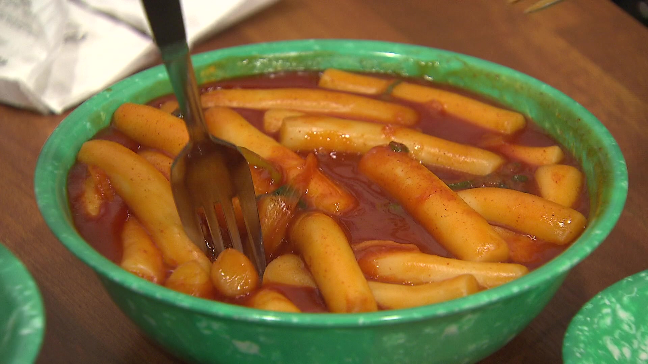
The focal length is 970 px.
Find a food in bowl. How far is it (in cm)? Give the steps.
Position in the image: (340, 193)
Edge pixels: (68, 185), (585, 197)
Span in pixels = sqrt((585 - 68)**2 + (197 - 185)**2) = 517 px
Real span ~ 17.5 cm
Depth = focal length * real span / span in pixels = 970 * 17.5 / 517 = 32.8 cm
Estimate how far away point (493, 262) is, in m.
0.306
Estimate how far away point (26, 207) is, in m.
0.381
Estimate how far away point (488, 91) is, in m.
0.394
